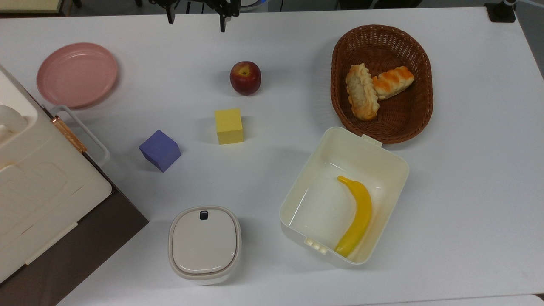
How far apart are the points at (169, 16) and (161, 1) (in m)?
0.03
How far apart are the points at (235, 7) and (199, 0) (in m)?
0.06
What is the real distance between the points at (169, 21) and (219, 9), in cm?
10.2
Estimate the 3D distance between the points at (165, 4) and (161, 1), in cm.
0.9
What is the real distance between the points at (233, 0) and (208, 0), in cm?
4.1
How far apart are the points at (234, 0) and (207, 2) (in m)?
0.04
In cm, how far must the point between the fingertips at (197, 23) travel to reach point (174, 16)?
4.3
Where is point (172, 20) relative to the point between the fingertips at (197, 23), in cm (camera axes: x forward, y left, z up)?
-0.8, 4.3, 0.3
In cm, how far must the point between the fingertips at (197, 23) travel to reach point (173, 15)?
4.4
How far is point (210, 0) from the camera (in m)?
0.61
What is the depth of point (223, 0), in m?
0.64
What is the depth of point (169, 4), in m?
0.64
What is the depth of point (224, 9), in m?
0.64
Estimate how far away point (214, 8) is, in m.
0.62
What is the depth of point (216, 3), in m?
0.62
